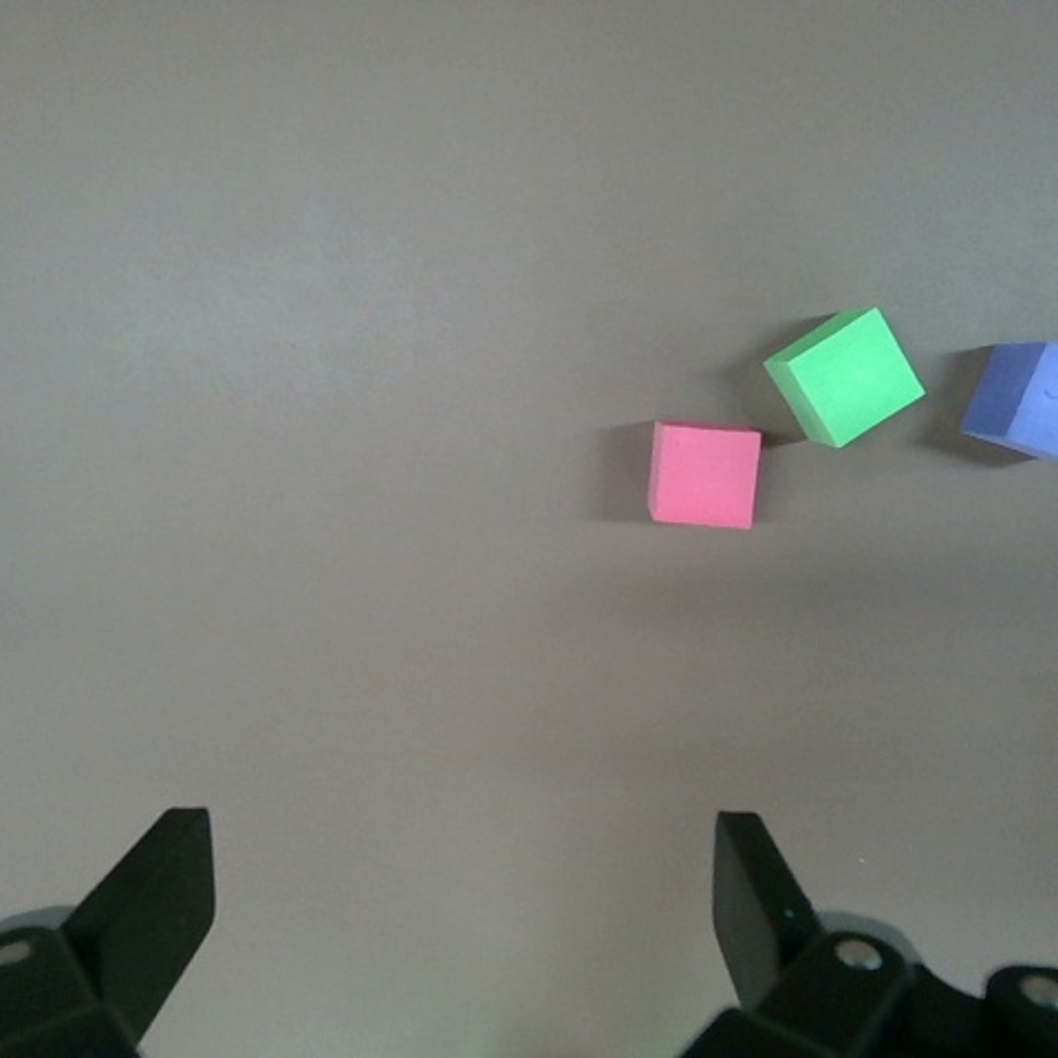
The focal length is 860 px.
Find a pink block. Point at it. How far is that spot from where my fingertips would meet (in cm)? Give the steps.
Where the fingertips would meet: at (462, 861), depth ≈ 16.4 cm
Pink block: at (702, 463), depth ≈ 52.3 cm
Ahead = object depth − fingertip depth = 52.3 − 16.4 = 35.9 cm
Right of the fingertips ≈ 12.4 cm
Down from the fingertips ≈ -10.8 cm
Distance = √(ahead² + right² + down²) = √(35.9² + 12.4² + (-10.8)²) = 39.5 cm
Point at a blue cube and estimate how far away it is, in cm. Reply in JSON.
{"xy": [1050, 402], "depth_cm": 50.5}
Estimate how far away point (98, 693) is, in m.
0.63
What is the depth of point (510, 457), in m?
0.59
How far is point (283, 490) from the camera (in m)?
0.60
